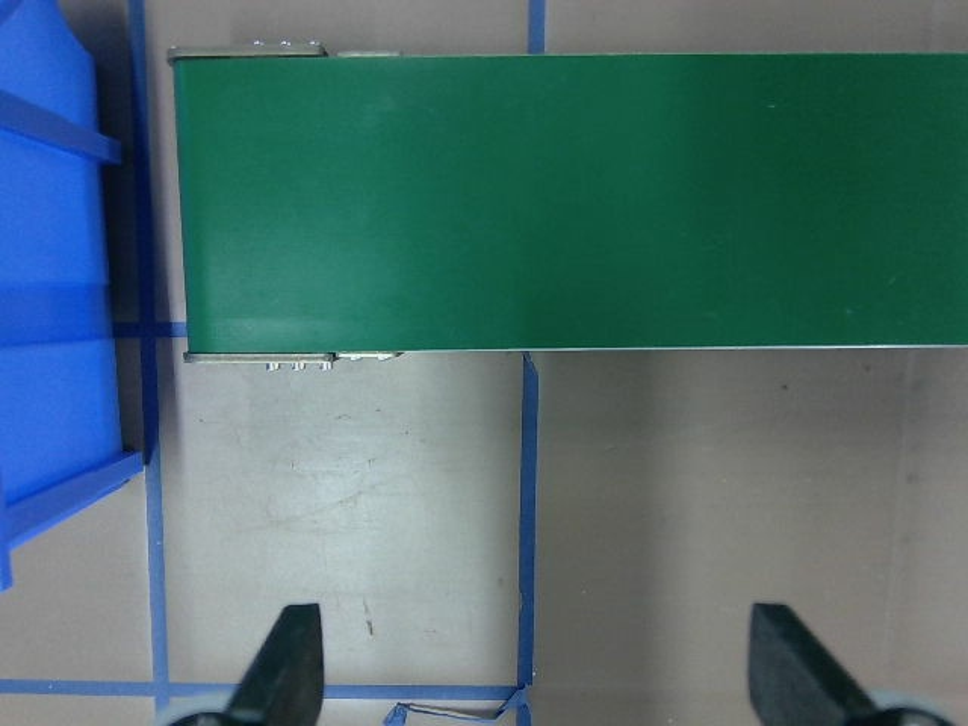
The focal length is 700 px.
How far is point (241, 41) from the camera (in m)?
0.421
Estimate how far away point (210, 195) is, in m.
0.364
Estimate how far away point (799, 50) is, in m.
0.422
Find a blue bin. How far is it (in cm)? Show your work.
Position in the image: (62, 457)
Edges: (71, 34), (71, 515)
Apparent span = 515 − 34 = 481 px
Physical span ≈ 26.3 cm
Distance from the camera = focal length × physical span ÷ apparent span = 700 × 26.3 ÷ 481 = 38.3 cm
